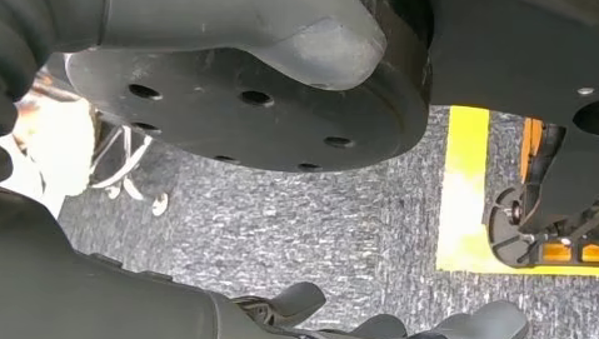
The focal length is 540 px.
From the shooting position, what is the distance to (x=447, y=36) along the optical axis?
0.646 feet

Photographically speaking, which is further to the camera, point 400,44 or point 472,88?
point 472,88

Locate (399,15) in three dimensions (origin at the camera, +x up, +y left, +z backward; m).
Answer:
(0.046, -0.030, -0.160)

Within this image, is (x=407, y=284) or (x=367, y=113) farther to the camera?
(x=407, y=284)

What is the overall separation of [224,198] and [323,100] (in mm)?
1100

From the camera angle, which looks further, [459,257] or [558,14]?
[459,257]

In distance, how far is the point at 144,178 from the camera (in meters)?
1.53

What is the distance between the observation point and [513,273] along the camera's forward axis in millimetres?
713

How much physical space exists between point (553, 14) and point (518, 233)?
0.58 metres

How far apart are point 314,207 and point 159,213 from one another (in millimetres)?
543

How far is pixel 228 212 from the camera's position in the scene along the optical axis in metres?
1.22

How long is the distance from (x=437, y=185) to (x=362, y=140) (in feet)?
2.28

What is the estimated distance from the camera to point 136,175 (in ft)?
5.12

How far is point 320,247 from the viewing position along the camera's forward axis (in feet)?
3.26

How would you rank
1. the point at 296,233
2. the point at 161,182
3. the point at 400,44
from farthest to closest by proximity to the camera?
the point at 161,182 > the point at 296,233 > the point at 400,44

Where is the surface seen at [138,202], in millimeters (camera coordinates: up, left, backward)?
(-88, 423, -1519)

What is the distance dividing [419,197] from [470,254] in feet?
0.45

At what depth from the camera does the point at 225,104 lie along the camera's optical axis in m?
0.17

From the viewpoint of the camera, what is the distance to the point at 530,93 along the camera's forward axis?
238mm

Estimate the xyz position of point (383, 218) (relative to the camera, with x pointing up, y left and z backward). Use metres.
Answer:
(-0.083, -0.144, -0.907)

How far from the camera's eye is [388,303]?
0.85m

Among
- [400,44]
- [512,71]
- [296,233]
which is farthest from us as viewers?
[296,233]

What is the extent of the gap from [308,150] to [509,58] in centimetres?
9.0
